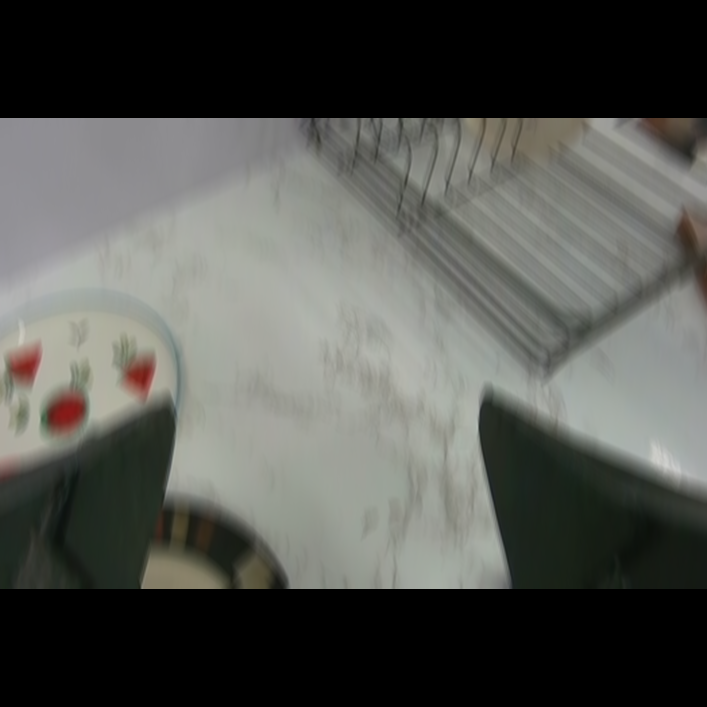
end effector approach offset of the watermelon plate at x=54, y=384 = 7.3 inches
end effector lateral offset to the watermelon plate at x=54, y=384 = Left 9.4 inches
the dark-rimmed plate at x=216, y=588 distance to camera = 14.3 inches
